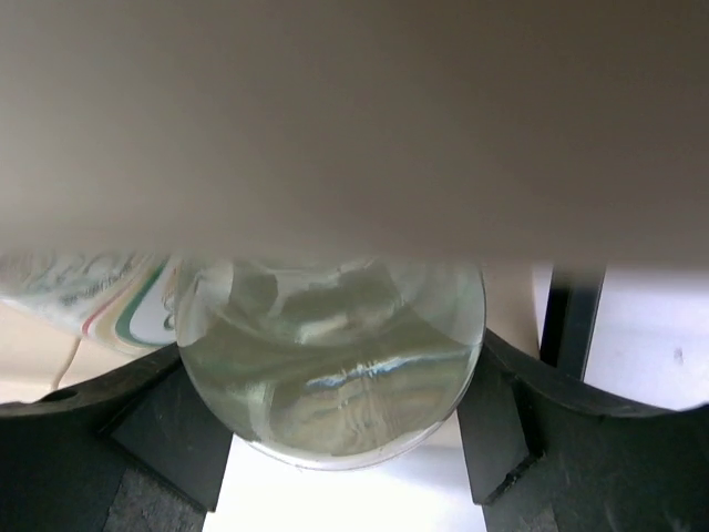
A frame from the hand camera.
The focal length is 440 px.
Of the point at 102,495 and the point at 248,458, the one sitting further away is the point at 248,458.
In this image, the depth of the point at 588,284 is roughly 172 mm.
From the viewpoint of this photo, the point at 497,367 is 92 mm away.
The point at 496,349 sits 102 mm from the camera.
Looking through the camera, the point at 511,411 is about 80 mm away.
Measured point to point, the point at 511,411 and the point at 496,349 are 24 mm apart.
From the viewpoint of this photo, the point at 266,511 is 200 mm away.
